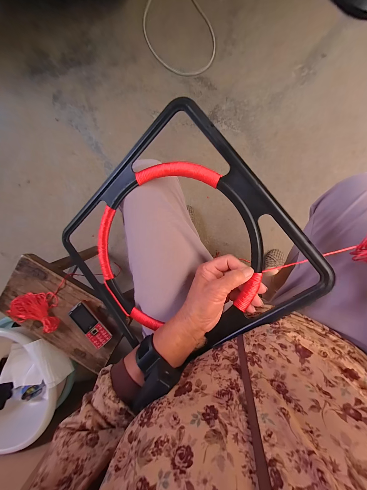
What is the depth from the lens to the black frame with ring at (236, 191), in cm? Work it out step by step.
Edge pixels: (167, 104), (326, 294)
True size parallel to the image plane ≈ 39.3 cm
Apparent size = sqrt((326 - 167)^2 + (294 - 104)^2) = 248 px
Focal length ≈ 190 px
Distance = focal length * true size / apparent size = 190 * 39.3 / 248 = 30.1 cm
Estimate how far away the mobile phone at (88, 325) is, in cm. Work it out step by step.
Edge pixels: (74, 306), (106, 344)
True size parallel to the image plane ≈ 13.4 cm
Apparent size = sqrt((106 - 74)^2 + (344 - 306)^2) = 50 px
Distance = focal length * true size / apparent size = 190 * 13.4 / 50 = 50.9 cm
